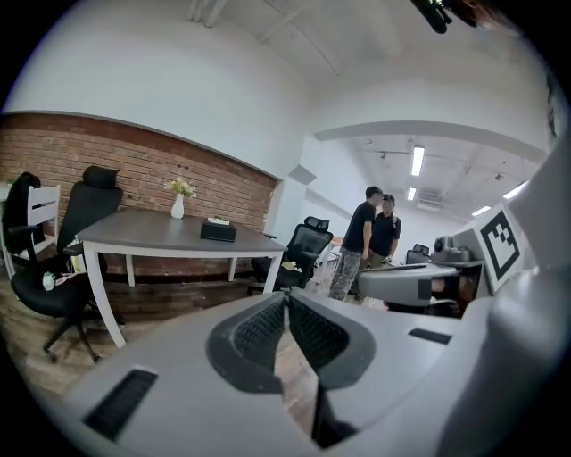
foreground pick, the tissue box @ (218, 231) vs the surface at (345, 199) ... The tissue box @ (218, 231).
the surface at (337, 286) vs the surface at (319, 193) nearer ... The surface at (337, 286).
direct distance the tissue box @ (218, 231)–the surface at (287, 233) ... 1.22m.
front-most of the surface at (371, 152), the surface at (192, 306) ... The surface at (192, 306).
the surface at (223, 143) or the surface at (287, 233) nearer camera ... The surface at (223, 143).
distance the surface at (371, 152) to the surface at (345, 199) ... 1.45m.
